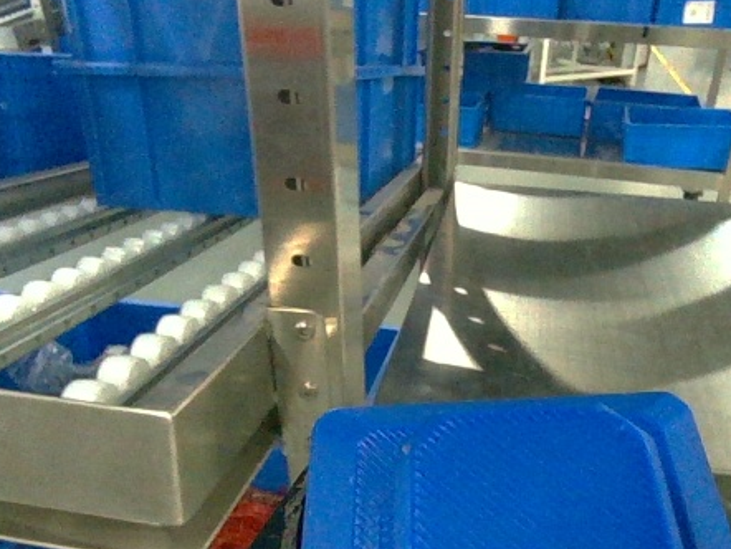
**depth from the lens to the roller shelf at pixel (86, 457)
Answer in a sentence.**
The estimated depth of the roller shelf at pixel (86, 457) from the camera is 13.6 inches.

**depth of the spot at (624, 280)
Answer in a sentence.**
The estimated depth of the spot at (624, 280) from the camera is 29.6 inches.

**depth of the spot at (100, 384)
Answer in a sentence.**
The estimated depth of the spot at (100, 384) from the camera is 16.3 inches.

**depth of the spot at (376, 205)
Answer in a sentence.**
The estimated depth of the spot at (376, 205) from the camera is 31.2 inches.

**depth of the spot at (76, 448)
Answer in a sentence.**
The estimated depth of the spot at (76, 448) from the camera is 13.6 inches.

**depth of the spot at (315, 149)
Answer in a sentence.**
The estimated depth of the spot at (315, 149) from the camera is 15.4 inches.

